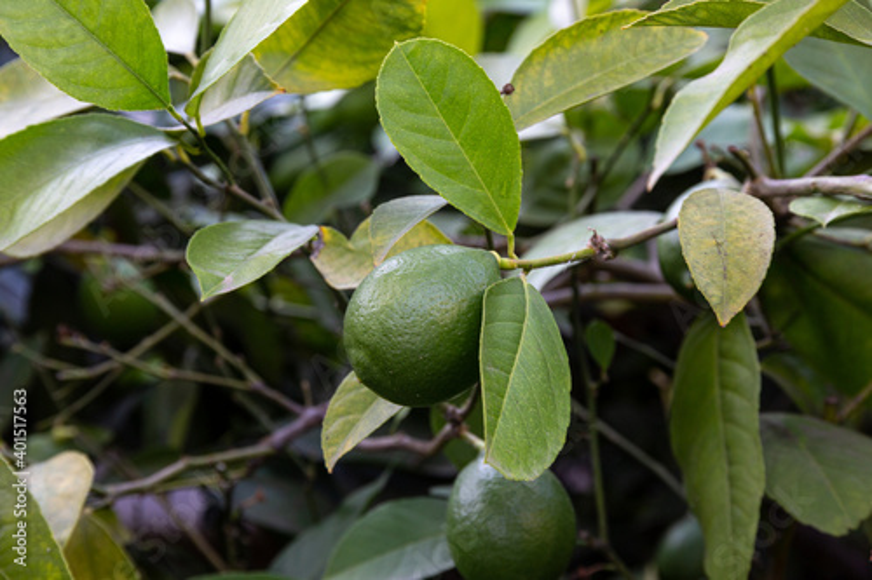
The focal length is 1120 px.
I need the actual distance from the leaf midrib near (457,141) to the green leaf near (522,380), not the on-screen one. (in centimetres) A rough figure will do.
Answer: 8 centimeters
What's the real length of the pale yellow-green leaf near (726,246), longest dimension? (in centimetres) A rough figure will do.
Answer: 4 centimeters
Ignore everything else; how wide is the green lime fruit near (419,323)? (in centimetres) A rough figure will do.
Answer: 5 centimeters
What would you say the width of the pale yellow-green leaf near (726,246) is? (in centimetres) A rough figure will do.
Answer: 3 centimeters
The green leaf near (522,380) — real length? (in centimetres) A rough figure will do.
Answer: 6 centimeters
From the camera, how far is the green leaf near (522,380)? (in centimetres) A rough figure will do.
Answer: 33 centimeters
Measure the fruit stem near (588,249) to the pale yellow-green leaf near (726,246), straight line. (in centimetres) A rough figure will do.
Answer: 5 centimeters
